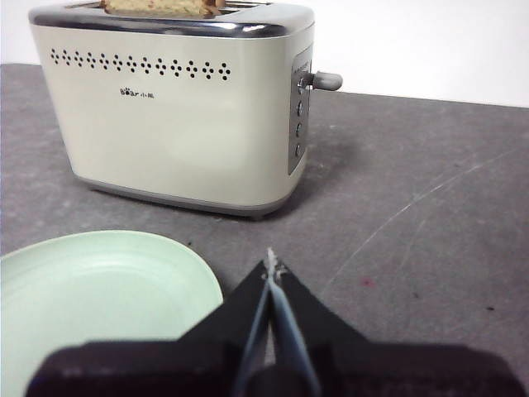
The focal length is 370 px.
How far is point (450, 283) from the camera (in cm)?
29.9
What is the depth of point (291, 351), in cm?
9.0
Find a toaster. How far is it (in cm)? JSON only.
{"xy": [183, 112], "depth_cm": 31.1}
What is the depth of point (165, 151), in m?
0.338
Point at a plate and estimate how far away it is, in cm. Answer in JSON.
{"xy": [109, 284], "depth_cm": 28.9}
